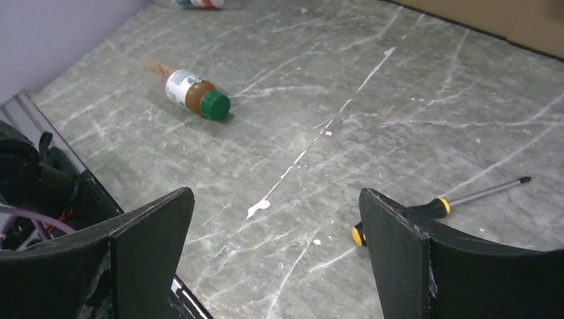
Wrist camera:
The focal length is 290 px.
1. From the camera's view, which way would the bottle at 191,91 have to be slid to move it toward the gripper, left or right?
right
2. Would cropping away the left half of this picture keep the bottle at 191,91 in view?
no
